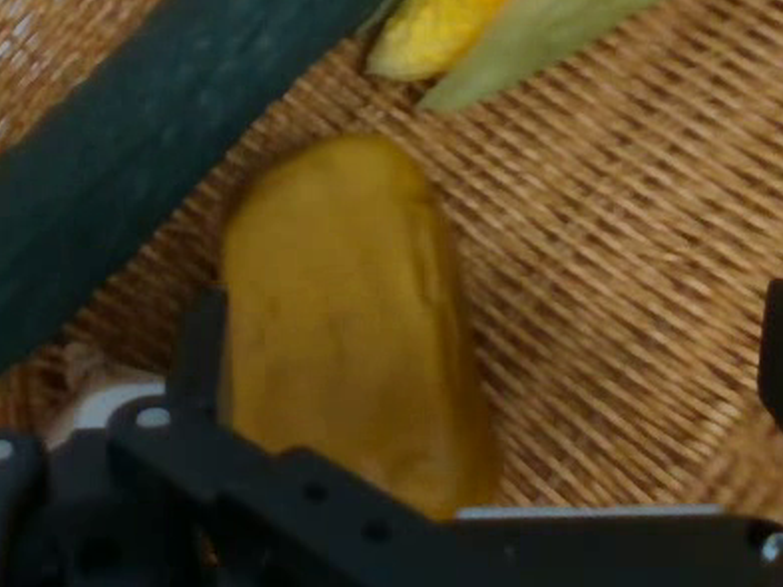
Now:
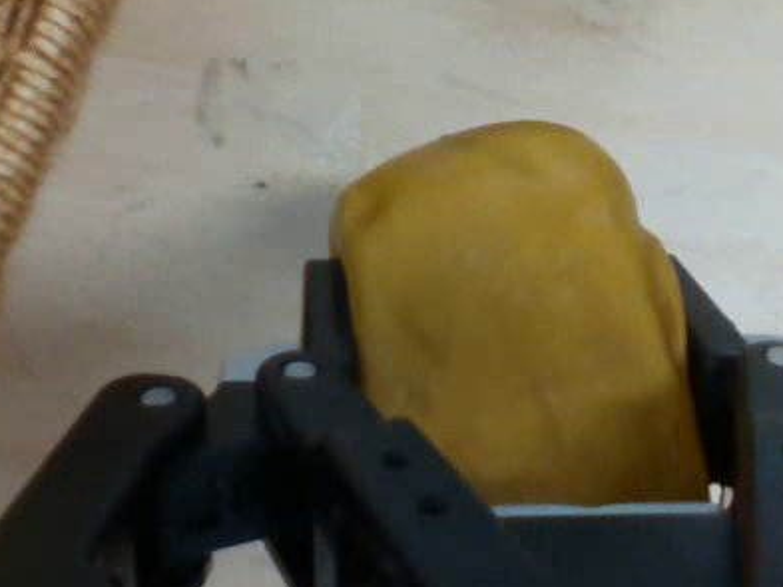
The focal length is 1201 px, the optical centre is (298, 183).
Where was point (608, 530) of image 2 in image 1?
on the gripper
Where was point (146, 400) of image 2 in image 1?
on the gripper
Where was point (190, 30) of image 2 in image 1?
out of view
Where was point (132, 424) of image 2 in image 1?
on the gripper
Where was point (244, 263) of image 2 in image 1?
out of view
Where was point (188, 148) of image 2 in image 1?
out of view
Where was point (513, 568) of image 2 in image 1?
on the gripper
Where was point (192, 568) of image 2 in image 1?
on the gripper
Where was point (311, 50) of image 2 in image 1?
out of view
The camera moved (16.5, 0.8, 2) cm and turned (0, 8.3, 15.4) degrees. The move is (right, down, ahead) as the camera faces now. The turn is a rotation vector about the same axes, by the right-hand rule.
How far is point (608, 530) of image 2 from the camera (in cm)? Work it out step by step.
Same point in image 1: it moves with the camera, so can't triangulate
Depth ≈ 11.5 cm
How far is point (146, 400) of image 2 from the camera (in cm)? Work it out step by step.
Same point in image 1: it moves with the camera, so can't triangulate
Depth ≈ 14.2 cm
